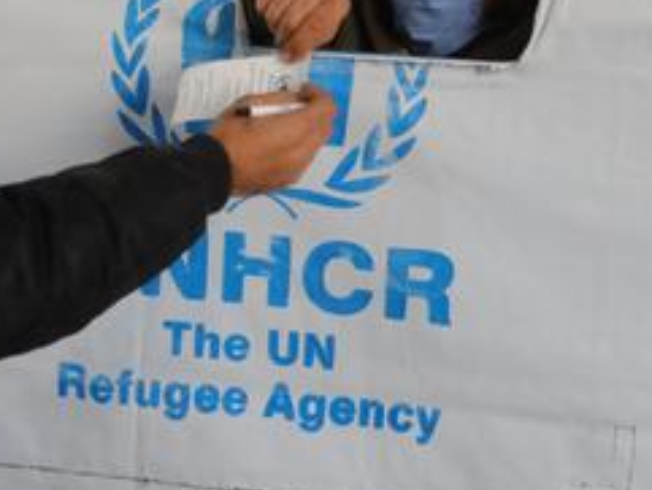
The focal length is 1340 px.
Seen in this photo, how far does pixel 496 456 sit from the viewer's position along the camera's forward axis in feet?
5.22

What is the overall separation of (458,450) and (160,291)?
0.40 m

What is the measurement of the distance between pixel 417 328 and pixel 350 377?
0.33 ft

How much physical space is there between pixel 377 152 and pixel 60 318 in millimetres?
595

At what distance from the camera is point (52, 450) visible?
1.70 meters

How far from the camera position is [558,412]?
1.57 m

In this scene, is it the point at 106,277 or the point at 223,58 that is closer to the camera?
the point at 106,277

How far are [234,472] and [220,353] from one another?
15cm

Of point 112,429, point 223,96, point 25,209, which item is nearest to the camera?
point 25,209

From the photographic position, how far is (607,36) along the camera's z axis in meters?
1.50

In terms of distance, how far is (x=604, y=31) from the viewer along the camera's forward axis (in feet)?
4.90

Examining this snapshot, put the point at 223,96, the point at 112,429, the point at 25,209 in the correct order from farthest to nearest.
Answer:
the point at 112,429 > the point at 223,96 > the point at 25,209

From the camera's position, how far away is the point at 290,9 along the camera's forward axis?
1484 mm

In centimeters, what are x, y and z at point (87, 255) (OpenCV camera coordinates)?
(-18, 1, 103)

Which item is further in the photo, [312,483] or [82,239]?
[312,483]

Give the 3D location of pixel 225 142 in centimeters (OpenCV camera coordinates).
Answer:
(-9, -9, 119)

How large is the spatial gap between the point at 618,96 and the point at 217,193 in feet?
1.90

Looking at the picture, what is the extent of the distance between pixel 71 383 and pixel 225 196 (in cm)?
61

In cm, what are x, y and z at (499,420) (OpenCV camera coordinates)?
(20, 21, 158)

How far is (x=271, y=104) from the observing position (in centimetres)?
127

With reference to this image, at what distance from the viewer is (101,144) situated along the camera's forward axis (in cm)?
161

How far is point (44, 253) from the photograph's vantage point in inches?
40.3
